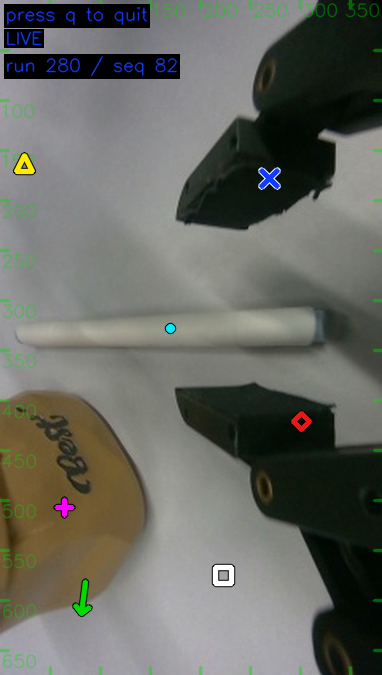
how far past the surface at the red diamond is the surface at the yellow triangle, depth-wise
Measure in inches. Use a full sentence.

The difference in camera distance, the surface at the yellow triangle minus the surface at the red diamond, is 5.0 in.

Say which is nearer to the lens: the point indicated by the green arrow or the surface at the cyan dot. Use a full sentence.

In this photo, of the point indicated by the green arrow and the surface at the cyan dot, the one closer to the camera is the surface at the cyan dot.

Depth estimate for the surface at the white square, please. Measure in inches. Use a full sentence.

From the lens, the surface at the white square is about 4.9 in away.

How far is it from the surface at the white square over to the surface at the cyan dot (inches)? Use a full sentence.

The vector from the surface at the white square to the surface at the cyan dot has a length of 3.6 in.

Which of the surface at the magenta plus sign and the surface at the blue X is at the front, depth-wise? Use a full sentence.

Comparing how far the surface at the magenta plus sign and the surface at the blue X are from the camera, the nearer is the surface at the blue X.

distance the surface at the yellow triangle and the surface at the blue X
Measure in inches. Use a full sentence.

distance from the surface at the yellow triangle to the surface at the blue X is roughly 7.1 in

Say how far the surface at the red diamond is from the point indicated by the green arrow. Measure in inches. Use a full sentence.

The segment joining the surface at the red diamond and the point indicated by the green arrow has a length of 6.0 in.

